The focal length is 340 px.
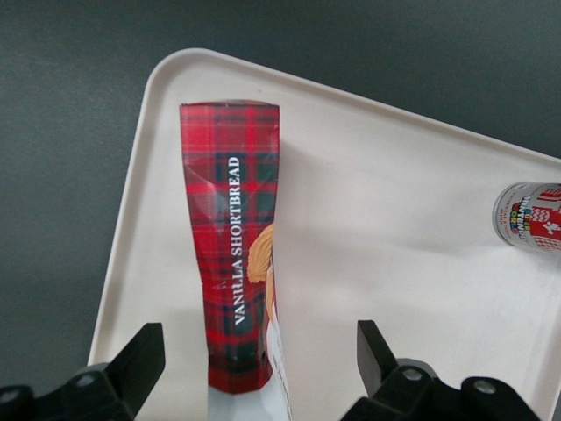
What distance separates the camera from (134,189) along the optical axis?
228 mm

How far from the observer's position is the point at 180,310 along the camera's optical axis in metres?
0.24

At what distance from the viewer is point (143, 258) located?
0.23 m

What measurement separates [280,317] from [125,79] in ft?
0.65

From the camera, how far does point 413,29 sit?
0.25 meters

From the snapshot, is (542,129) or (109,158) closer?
(109,158)

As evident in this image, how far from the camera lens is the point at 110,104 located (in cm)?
22.2

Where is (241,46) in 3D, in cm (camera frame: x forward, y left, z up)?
(23.1, 2.8, 11.5)

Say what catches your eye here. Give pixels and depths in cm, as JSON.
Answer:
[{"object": "long red tartan cookie box", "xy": [232, 254], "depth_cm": 13.7}]

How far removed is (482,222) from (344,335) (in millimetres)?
145

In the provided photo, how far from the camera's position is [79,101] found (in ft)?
0.72

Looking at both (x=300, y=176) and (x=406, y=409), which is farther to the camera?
(x=300, y=176)

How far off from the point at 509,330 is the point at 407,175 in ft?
0.55

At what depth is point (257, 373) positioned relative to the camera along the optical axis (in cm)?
14.7

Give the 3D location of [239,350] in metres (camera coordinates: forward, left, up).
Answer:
(0.142, 0.018, -0.057)

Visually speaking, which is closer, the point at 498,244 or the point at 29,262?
the point at 29,262

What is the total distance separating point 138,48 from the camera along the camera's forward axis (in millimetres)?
221

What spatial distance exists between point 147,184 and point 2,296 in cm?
12.1
